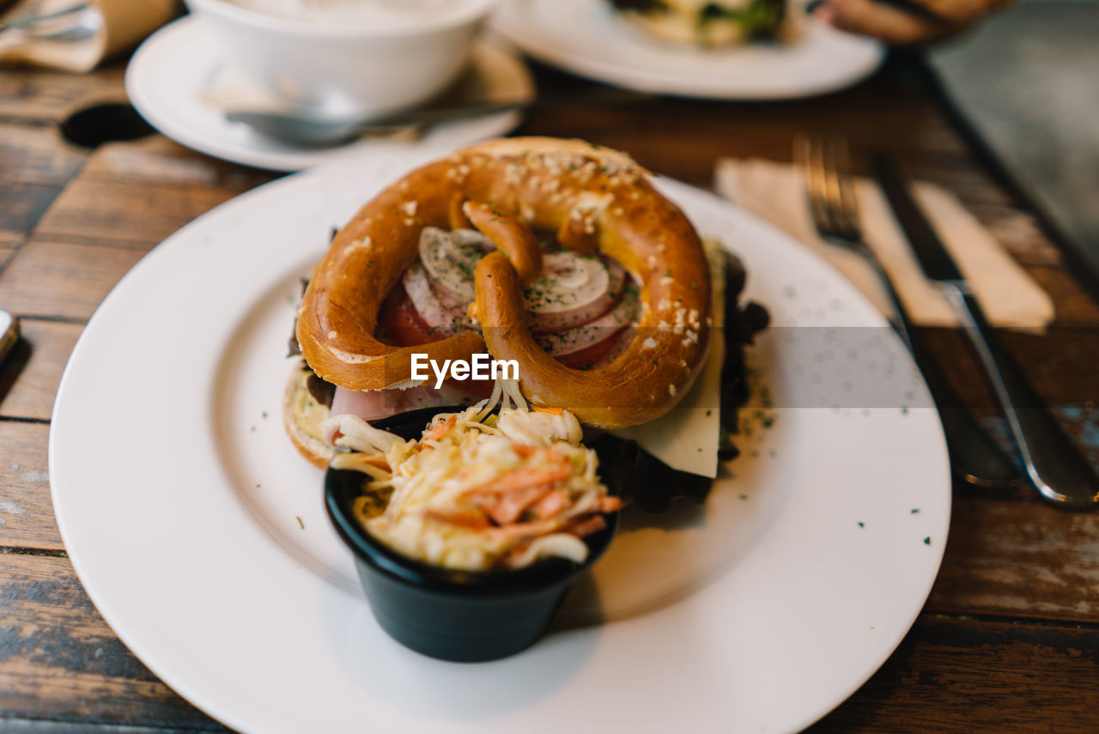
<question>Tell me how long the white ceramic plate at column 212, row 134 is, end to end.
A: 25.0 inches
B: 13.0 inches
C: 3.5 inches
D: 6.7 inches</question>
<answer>D</answer>
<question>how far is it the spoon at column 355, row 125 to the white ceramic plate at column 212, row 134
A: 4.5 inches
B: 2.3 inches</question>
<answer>B</answer>
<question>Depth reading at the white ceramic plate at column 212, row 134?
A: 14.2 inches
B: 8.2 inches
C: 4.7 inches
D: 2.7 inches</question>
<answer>A</answer>
